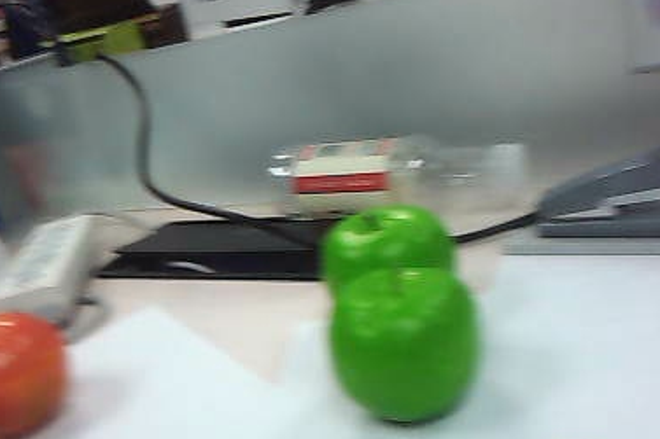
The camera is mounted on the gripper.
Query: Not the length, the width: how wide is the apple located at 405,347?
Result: 7.2 cm
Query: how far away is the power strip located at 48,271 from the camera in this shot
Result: 65.4 cm
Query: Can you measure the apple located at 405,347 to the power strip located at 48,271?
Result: 37.6 cm
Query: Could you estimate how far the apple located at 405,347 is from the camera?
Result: 37.6 cm
